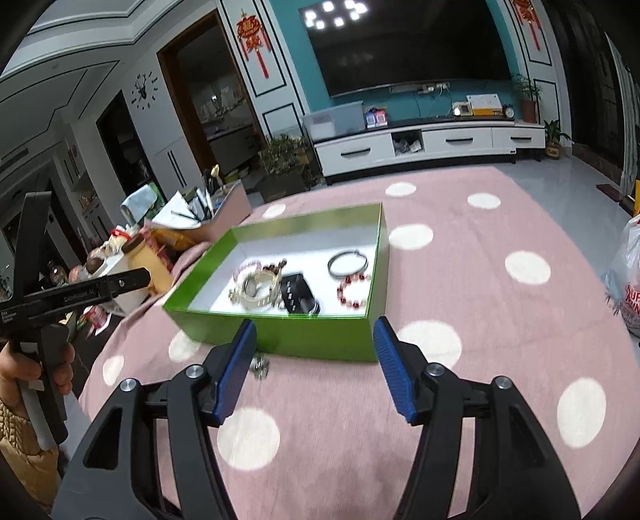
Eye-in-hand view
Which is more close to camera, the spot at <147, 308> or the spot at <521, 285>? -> The spot at <521, 285> is nearer.
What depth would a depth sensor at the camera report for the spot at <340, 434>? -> Around 173 mm.
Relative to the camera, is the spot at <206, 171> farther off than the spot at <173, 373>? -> Yes.
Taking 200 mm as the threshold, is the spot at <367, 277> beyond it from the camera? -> Yes.
